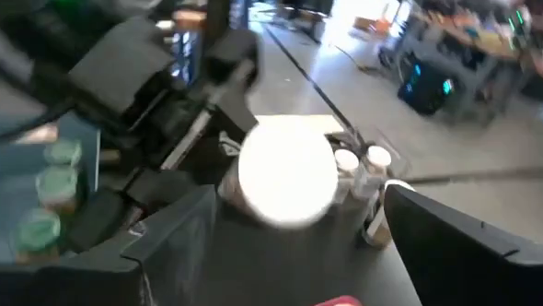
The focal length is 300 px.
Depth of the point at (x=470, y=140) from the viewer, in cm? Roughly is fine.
Its depth is about 320 cm.

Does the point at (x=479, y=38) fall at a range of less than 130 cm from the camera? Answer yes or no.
no

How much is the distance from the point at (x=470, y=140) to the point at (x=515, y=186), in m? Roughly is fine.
roughly 0.71 m

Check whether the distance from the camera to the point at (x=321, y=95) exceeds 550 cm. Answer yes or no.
no

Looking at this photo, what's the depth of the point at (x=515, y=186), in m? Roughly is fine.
Estimated at 2.64 m.

